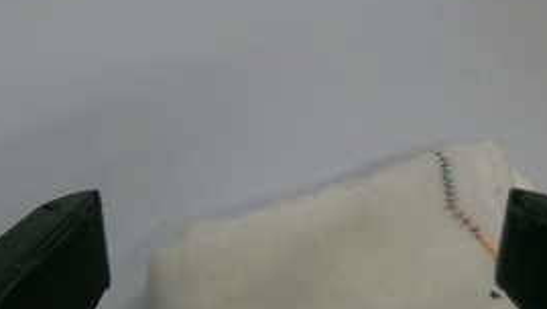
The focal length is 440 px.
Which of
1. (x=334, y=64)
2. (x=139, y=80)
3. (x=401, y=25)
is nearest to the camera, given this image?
(x=139, y=80)

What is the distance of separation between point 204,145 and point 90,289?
0.282ft

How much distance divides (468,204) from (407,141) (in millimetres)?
39

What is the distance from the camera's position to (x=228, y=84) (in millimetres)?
181

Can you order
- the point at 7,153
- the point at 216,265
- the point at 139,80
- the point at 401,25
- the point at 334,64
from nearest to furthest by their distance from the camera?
the point at 216,265 → the point at 7,153 → the point at 139,80 → the point at 334,64 → the point at 401,25

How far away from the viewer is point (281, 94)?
0.18 meters

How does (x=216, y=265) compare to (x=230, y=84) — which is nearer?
(x=216, y=265)

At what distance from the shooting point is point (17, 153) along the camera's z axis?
148 millimetres

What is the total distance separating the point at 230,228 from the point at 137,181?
0.04m

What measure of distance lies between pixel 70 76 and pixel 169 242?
0.08 m

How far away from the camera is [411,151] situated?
0.18 meters

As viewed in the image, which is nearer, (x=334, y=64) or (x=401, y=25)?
(x=334, y=64)

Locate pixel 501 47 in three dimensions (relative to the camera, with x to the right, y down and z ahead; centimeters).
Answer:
(11.1, -5.2, 22.2)

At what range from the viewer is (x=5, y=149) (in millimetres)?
148

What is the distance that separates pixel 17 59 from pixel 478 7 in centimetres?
22.1

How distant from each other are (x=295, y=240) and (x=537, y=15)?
0.20 metres

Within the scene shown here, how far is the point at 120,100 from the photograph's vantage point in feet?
0.55

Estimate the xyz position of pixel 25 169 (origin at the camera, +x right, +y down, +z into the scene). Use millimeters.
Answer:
(-84, 5, 145)

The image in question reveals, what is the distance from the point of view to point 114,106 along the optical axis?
0.544 feet

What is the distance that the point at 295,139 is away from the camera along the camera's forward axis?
6.71 inches

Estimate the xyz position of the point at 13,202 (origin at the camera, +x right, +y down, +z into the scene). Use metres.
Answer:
(-0.084, 0.015, 0.138)

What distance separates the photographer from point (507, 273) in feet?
0.28

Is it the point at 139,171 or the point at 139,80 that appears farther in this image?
the point at 139,80
